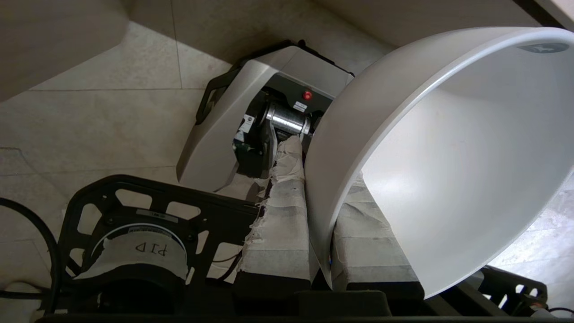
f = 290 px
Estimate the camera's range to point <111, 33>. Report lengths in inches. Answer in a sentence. Point <111, 33> appears at a camera distance of 32.5 inches.
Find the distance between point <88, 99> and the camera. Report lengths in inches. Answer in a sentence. The z-distance from the camera to point <88, 99> is 41.7 inches.
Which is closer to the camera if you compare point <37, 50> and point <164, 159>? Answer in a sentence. Of point <37, 50> and point <164, 159>, the lower depth value goes to point <37, 50>.
